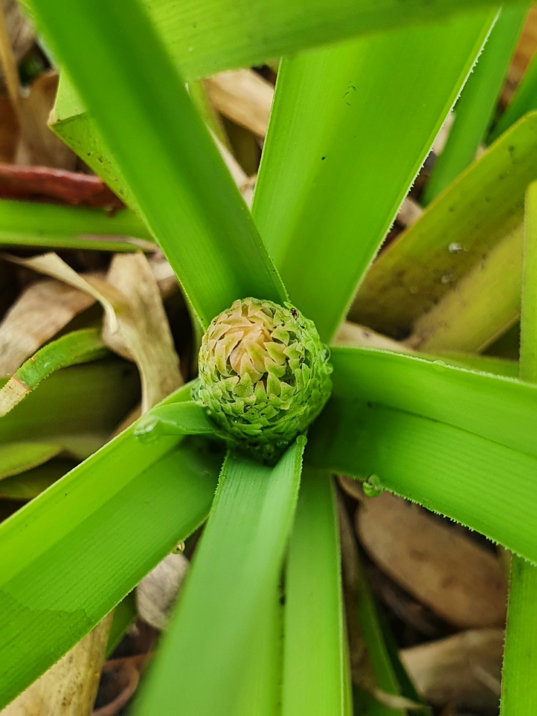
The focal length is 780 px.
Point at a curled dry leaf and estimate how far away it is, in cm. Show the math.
Position in the image: (143, 328)
Endpoints: (125, 255), (160, 399)
Size in pixels = sqrt((160 - 125)^2 + (399 - 255)^2) = 148 px
Physical size ≈ 5.7 cm
Distance from the camera = focal length * physical size / size in pixels = 780 * 5.7 / 148 = 30.0 cm
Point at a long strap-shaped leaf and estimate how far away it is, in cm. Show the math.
Position in the image: (352, 152)
Endpoints: (286, 284), (427, 27)
Size in pixels = sqrt((427 - 286)^2 + (284 - 27)^2) = 293 px
Physical size ≈ 9.2 cm
Distance from the camera = focal length * physical size / size in pixels = 780 * 9.2 / 293 = 24.5 cm
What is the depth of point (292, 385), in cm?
22.1
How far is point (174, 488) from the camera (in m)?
0.242
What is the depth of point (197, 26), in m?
0.210
